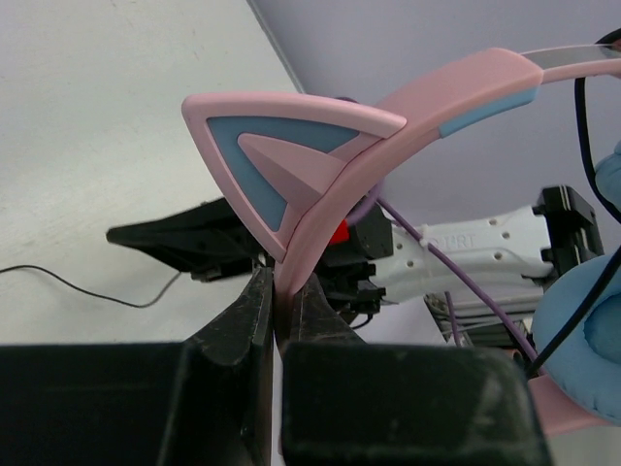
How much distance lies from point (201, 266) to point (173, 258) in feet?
0.086

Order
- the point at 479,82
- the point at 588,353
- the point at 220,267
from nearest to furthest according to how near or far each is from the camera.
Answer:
the point at 479,82
the point at 588,353
the point at 220,267

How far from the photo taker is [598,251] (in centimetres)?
38.5

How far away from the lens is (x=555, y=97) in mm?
591

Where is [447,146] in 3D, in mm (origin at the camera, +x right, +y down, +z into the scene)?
(273, -171, 718)

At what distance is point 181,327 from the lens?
497 millimetres

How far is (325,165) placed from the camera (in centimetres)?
9.7

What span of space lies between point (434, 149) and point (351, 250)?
19.15 inches

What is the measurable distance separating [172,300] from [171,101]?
29.5 centimetres

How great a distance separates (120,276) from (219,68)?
1.273 feet

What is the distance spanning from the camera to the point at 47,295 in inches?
16.04

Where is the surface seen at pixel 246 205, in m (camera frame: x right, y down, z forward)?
(-0.015, -0.008, 0.102)

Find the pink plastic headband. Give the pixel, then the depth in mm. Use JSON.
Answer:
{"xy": [426, 91], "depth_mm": 94}

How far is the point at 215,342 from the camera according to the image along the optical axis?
0.256 ft

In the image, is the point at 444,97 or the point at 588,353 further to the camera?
the point at 588,353

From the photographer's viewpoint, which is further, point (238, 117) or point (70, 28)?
point (70, 28)

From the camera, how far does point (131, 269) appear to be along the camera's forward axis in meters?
0.472

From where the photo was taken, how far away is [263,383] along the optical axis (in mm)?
87
